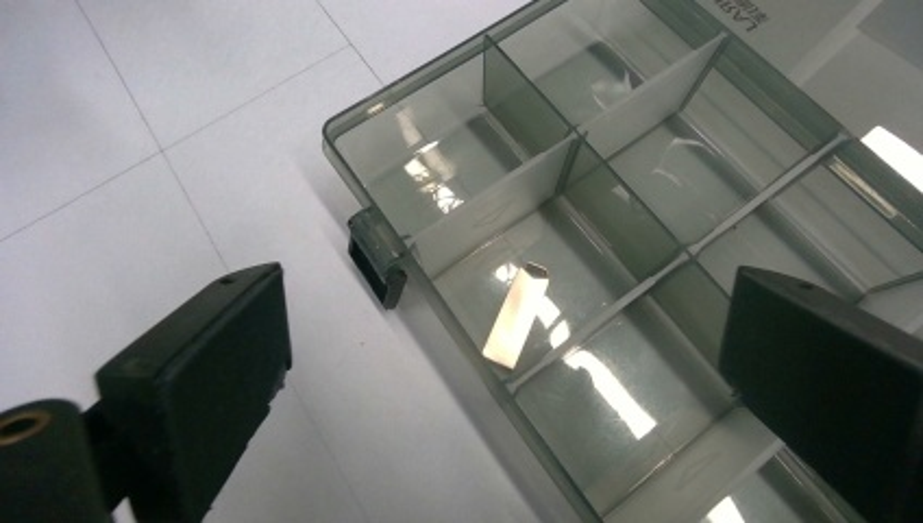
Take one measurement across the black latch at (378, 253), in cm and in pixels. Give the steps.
Physical size ≈ 2.6 cm
Edges: (355, 216), (401, 288)
Apparent size = √((401 - 355)² + (288 - 216)²) = 85 px
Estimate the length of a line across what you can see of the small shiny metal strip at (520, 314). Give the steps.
Physical size ≈ 1.2 cm
Edges: (500, 306), (532, 320)
Apparent size = √((532 - 500)² + (320 - 306)²) = 35 px
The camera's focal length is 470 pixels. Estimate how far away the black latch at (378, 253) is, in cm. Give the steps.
Depth = focal length × physical size / apparent size = 470 × 2.6 / 85 = 14.4 cm
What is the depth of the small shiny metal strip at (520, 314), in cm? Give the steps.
Depth = focal length × physical size / apparent size = 470 × 1.2 / 35 = 16.1 cm
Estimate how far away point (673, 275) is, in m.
0.142
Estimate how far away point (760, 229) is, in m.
0.173
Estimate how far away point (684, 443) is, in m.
0.152
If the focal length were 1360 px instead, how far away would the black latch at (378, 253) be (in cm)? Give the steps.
Depth = focal length × physical size / apparent size = 1360 × 2.6 / 85 = 41.6 cm
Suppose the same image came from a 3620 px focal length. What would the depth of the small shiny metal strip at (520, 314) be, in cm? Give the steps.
Depth = focal length × physical size / apparent size = 3620 × 1.2 / 35 = 124.1 cm
